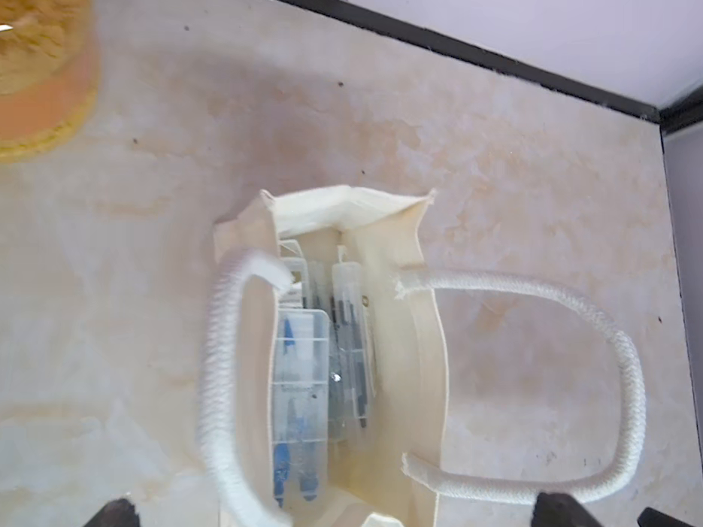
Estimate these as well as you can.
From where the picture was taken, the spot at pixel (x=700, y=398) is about 74.3 centimetres away.
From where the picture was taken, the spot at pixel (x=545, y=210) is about 60.2 centimetres away.
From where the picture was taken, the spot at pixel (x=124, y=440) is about 36.4 centimetres away.
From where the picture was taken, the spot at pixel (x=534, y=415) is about 55.1 centimetres away.
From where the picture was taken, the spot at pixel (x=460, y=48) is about 59.2 centimetres away.
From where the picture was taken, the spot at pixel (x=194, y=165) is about 41.9 centimetres away.
